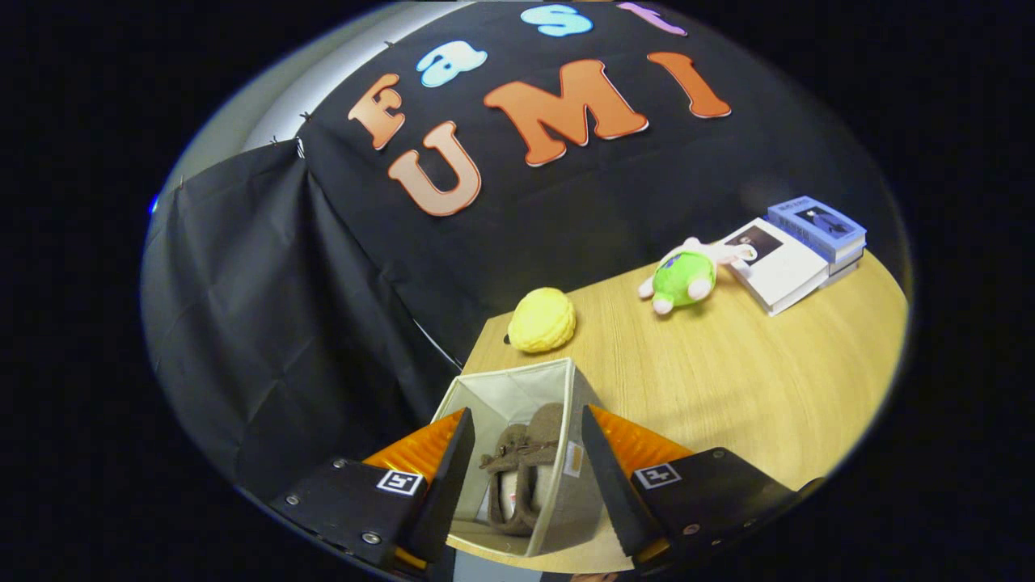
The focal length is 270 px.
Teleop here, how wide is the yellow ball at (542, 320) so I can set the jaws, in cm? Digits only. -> 13.8
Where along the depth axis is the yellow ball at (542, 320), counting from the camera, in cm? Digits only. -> 52.9
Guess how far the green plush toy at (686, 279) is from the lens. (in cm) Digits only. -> 39.4
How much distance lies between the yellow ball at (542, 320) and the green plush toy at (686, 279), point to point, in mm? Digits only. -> 289
